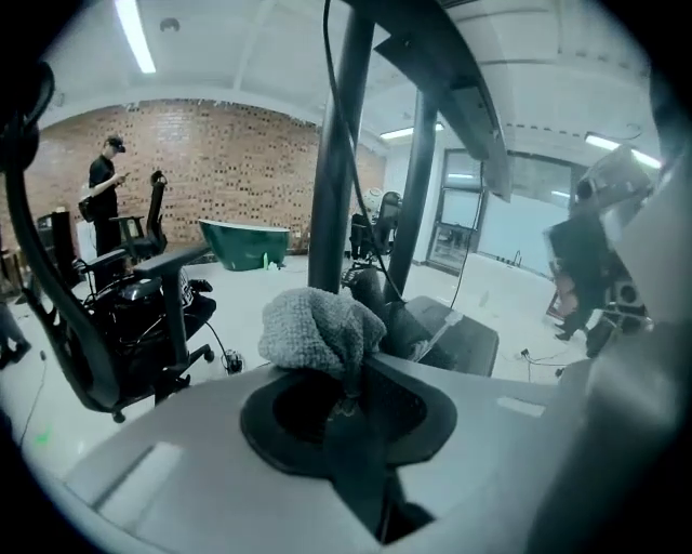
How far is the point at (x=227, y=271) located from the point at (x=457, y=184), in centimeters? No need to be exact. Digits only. 432
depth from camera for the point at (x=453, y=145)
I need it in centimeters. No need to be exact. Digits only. 244
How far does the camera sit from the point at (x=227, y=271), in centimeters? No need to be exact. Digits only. 194
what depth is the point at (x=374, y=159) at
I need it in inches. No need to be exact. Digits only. 122
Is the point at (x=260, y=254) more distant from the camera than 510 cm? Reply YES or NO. NO.
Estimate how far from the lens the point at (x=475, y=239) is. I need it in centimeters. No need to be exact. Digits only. 264
